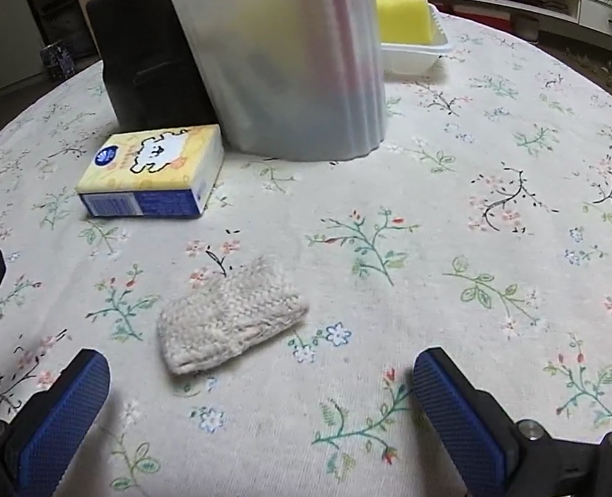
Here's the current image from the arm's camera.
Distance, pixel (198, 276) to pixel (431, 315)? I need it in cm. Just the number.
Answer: 10
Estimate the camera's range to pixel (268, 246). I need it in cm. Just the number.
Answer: 16
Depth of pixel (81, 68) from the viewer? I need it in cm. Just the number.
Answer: 200
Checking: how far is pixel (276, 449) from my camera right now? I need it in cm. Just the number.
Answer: 11
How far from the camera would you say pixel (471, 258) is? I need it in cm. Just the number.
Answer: 15
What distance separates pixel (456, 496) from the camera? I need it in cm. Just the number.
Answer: 9
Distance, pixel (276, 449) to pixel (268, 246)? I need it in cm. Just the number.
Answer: 9
